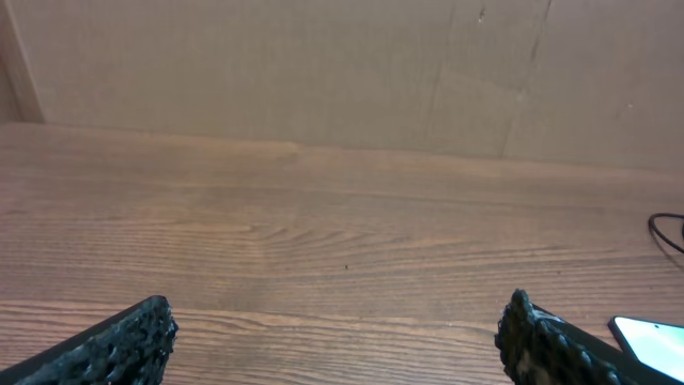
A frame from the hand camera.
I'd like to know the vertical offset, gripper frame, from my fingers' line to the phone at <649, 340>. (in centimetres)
17.1cm down
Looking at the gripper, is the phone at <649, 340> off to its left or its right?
Right
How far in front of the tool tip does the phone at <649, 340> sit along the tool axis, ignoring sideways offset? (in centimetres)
Approximately 13.9cm
